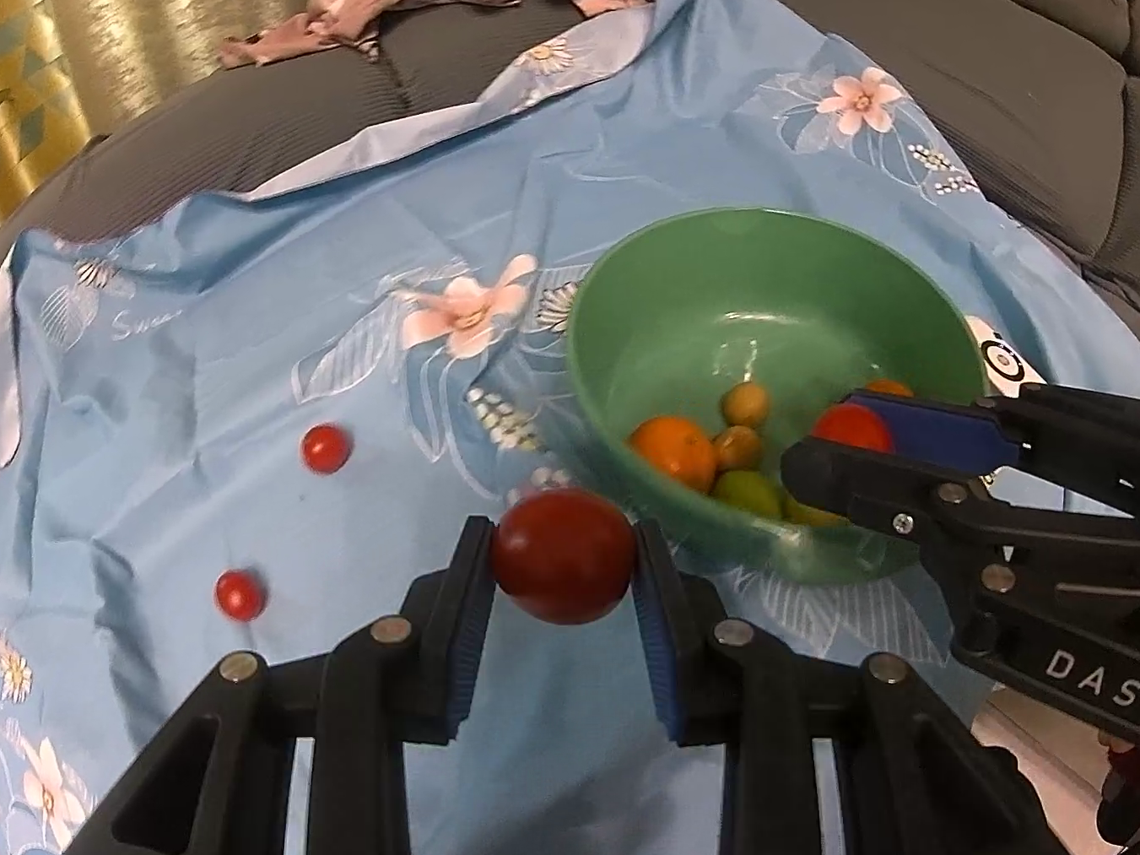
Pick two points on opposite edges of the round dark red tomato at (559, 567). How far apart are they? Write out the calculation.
Actual span ≈ 3.0 cm
Endpoints: (542, 620), (585, 491)
Apparent span = sqrt((585 - 542)^2 + (620 - 491)^2) = 136 px
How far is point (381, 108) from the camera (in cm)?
50.3
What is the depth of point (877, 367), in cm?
27.1
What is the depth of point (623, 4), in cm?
56.0
